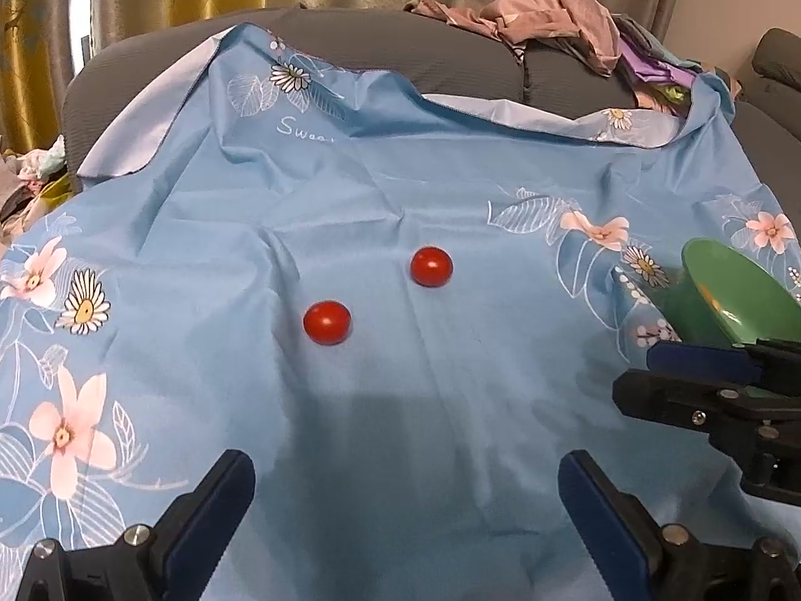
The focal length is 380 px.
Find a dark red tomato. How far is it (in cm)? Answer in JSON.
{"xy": [325, 320], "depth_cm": 23.2}
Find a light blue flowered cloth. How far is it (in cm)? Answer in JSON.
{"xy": [405, 588], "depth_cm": 15.2}
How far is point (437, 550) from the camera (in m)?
0.17
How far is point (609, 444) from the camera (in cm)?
21.7
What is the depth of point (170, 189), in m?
0.33
